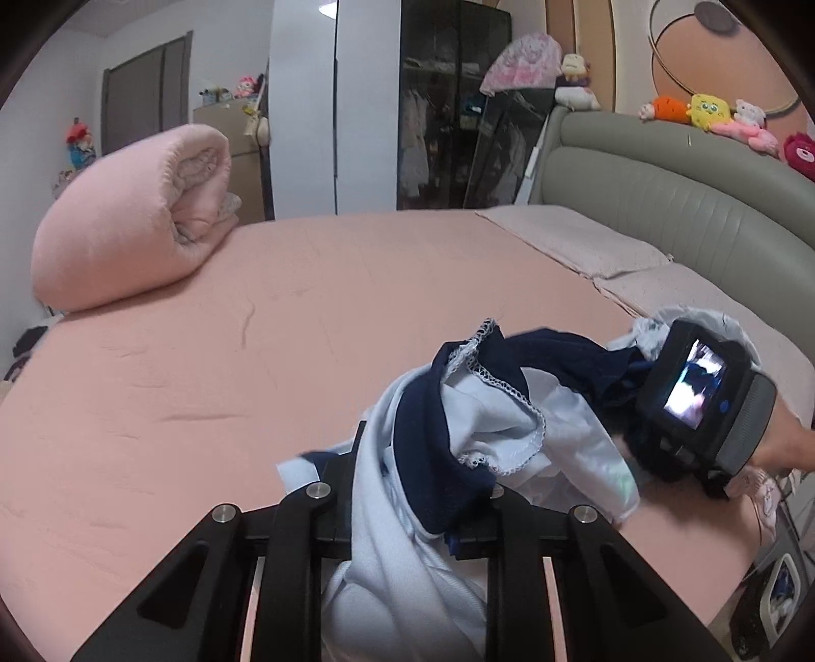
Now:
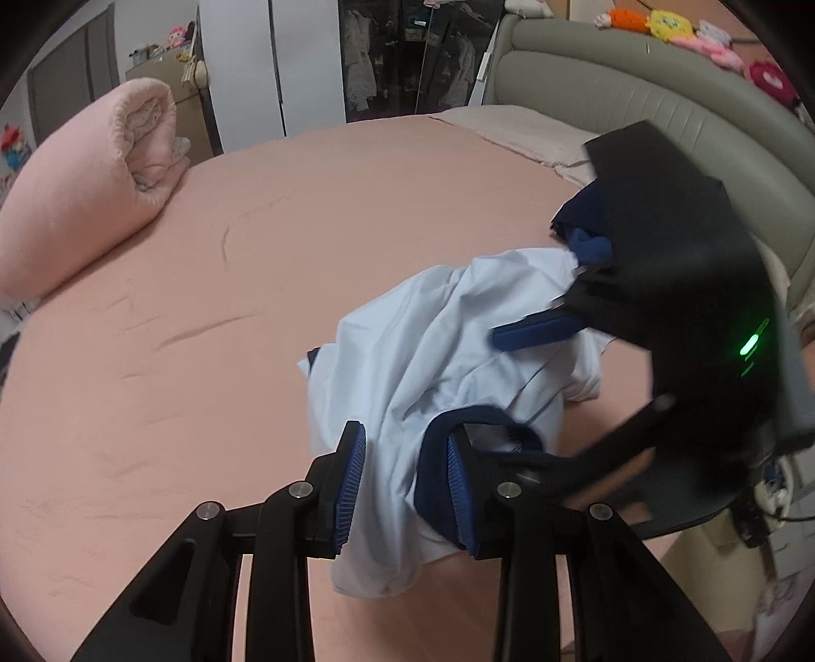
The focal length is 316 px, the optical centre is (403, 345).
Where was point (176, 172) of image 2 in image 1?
[221, 230]
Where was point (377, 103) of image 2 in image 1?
[428, 191]
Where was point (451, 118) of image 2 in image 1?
[496, 217]
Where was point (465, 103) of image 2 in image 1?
[512, 200]
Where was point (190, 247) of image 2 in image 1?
[213, 318]
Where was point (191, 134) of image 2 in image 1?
[245, 192]
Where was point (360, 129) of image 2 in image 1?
[404, 220]
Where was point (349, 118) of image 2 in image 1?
[399, 205]
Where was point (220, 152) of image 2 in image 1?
[271, 216]
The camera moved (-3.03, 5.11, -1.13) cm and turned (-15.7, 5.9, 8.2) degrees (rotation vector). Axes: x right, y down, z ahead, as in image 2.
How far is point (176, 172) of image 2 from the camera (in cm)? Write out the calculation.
Match in image 1: (221, 230)
Lens distortion: too large to triangulate
Estimated depth: about 70.6 cm
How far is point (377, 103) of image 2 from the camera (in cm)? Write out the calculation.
Match in image 1: (428, 191)
Lens distortion: too large to triangulate
Estimated depth: about 157.4 cm
